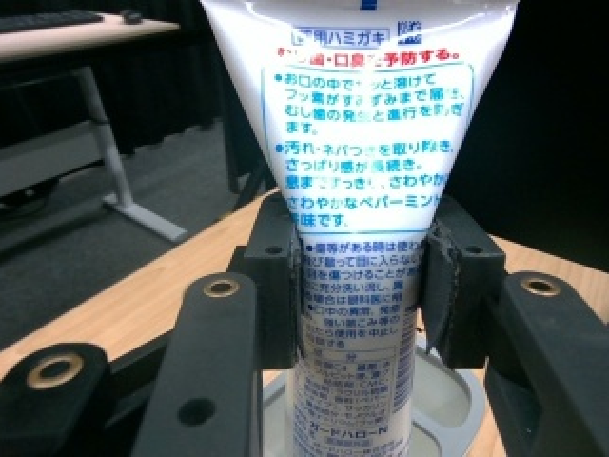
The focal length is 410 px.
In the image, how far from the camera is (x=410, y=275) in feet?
0.31

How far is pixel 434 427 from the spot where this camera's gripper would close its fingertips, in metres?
0.10

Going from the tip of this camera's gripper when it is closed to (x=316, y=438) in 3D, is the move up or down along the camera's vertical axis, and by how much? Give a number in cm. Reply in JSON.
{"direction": "down", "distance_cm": 5.5}

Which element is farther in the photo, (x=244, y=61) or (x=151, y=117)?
(x=151, y=117)

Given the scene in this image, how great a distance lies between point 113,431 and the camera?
63 millimetres

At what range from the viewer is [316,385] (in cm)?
10.4

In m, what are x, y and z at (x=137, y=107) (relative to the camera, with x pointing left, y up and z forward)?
(0.868, 0.632, 2.202)

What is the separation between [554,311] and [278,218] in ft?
0.19

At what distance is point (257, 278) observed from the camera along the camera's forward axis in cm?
8.0

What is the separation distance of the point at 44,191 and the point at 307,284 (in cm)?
212.2

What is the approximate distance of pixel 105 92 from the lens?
204.2 centimetres

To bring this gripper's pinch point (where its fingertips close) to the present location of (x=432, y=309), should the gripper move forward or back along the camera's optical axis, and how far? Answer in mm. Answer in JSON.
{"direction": "back", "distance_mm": 21}

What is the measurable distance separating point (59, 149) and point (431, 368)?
166.0 centimetres

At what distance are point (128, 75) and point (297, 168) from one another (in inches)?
91.27

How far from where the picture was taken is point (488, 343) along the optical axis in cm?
7.9

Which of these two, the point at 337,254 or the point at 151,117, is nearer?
the point at 337,254

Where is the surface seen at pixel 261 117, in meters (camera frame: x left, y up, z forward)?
(0.009, 0.023, 0.088)

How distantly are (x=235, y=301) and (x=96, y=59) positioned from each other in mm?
1151

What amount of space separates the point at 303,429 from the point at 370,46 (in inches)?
3.93

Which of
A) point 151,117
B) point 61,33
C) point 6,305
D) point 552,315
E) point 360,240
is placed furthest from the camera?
point 151,117

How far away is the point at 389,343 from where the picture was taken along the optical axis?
0.10m

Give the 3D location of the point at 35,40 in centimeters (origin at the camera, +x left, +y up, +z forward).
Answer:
(64.3, 44.9, 101.6)

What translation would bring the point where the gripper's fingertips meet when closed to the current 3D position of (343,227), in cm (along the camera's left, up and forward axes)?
(0.7, 0.2, -2.1)

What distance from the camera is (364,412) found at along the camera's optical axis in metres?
0.10

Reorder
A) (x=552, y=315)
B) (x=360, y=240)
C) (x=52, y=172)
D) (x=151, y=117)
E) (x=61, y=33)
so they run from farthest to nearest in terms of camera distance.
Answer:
(x=151, y=117) > (x=52, y=172) > (x=61, y=33) > (x=360, y=240) > (x=552, y=315)

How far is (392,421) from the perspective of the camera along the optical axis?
109 millimetres

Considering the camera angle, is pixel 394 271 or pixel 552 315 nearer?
pixel 552 315
